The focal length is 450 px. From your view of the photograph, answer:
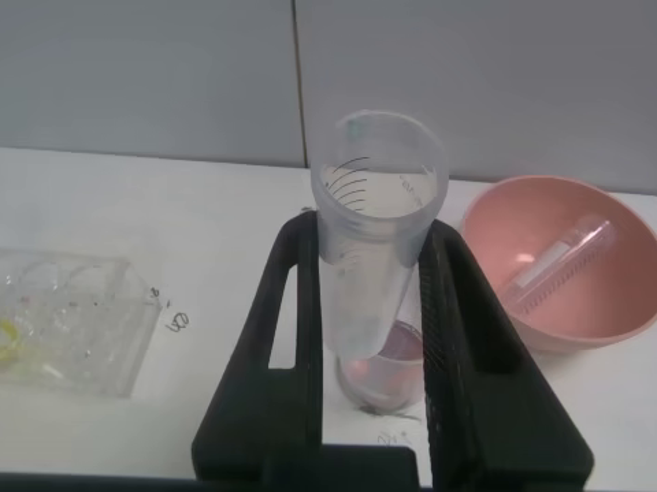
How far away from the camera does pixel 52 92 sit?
44.3 cm

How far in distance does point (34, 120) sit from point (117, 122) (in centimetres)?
9.6

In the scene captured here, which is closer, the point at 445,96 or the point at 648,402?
the point at 648,402

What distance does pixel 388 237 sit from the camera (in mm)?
108

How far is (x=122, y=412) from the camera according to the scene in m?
0.335

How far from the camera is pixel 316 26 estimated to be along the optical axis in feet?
1.170

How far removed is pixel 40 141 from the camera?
50.0 centimetres

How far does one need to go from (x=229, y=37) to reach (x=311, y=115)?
0.327ft

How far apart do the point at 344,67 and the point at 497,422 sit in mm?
362

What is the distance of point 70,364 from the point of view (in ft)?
1.161

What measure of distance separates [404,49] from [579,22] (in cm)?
13.0

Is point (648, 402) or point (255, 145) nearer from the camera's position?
point (648, 402)

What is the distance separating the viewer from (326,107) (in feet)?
1.371

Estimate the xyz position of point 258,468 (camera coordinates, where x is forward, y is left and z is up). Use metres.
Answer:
(0.066, 0.011, -0.033)

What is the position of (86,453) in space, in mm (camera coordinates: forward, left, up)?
(319, 175, -150)

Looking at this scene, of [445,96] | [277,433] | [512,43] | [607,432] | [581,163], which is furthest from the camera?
[581,163]

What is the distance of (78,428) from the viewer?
329 mm
